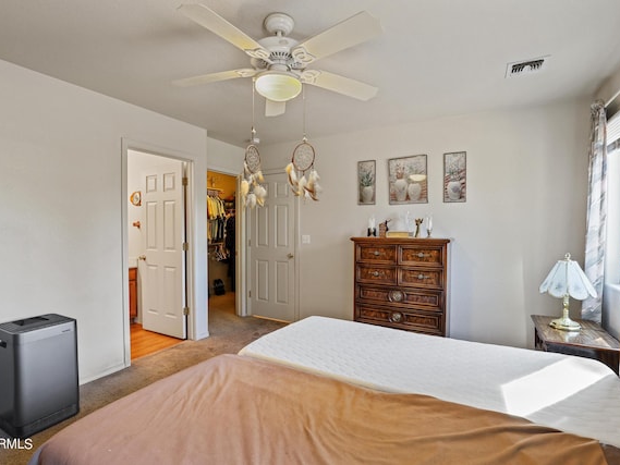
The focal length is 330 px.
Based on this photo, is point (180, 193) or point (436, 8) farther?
point (180, 193)

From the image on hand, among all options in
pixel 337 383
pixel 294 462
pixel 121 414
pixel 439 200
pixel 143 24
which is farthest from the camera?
pixel 439 200

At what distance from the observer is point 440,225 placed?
361cm

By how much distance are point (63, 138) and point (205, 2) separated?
1.76m

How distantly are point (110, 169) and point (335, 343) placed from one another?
2.48 metres

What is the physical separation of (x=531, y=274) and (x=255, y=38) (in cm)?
318

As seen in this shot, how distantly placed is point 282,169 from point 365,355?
3.24 metres

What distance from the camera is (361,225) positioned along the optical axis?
13.3 feet

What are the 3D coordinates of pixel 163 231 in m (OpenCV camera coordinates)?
(-1.76, -0.01, 3.96)

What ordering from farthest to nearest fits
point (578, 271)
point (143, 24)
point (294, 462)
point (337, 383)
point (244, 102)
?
1. point (244, 102)
2. point (578, 271)
3. point (143, 24)
4. point (337, 383)
5. point (294, 462)

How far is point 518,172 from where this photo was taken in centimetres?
329

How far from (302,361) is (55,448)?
1063 millimetres

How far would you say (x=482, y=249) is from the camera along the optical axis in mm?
3436

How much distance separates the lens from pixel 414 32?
196 cm

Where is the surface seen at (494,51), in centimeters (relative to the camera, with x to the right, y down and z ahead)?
(120, -118, 220)

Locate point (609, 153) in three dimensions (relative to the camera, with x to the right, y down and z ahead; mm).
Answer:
(2371, -629, 2684)

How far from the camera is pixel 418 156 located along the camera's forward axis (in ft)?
12.1

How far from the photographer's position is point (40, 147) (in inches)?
97.5

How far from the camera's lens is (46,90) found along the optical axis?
98.2 inches

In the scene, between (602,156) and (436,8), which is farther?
(602,156)

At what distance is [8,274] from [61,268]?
1.13ft

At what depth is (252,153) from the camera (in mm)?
2248
